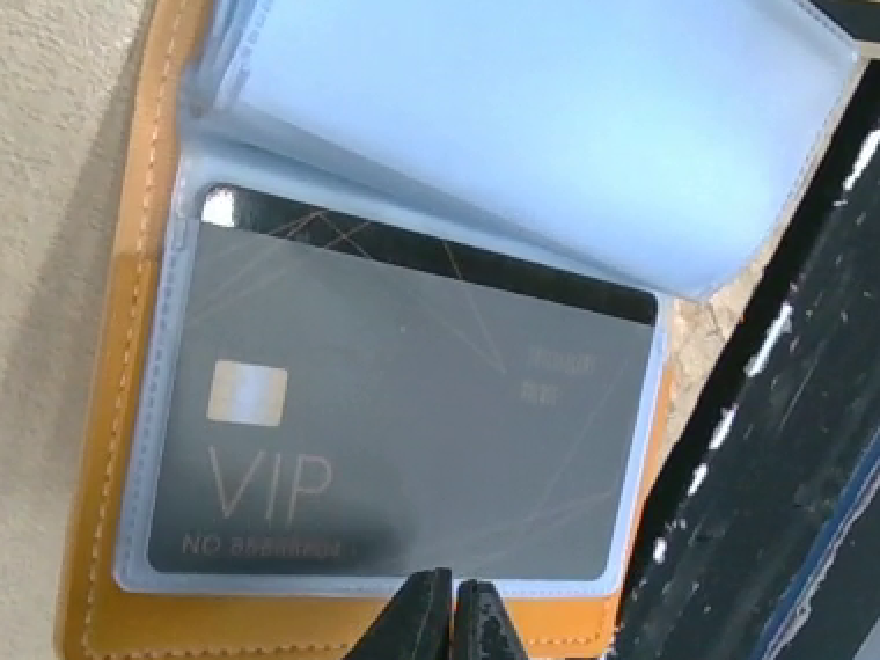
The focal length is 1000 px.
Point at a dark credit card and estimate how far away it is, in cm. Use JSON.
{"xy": [406, 392], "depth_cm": 15.2}
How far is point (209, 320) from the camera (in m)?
0.13
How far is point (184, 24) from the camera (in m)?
0.13
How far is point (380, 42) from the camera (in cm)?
12.4
